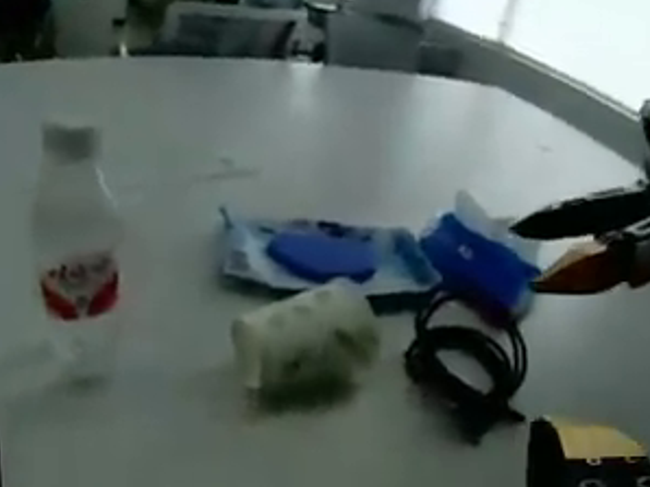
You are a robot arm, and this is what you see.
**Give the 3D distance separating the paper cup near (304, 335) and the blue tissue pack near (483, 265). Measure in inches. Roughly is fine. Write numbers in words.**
ten inches

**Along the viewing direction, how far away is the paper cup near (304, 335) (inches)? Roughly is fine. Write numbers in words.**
twelve inches

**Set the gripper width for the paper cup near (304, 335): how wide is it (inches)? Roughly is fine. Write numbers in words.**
four inches

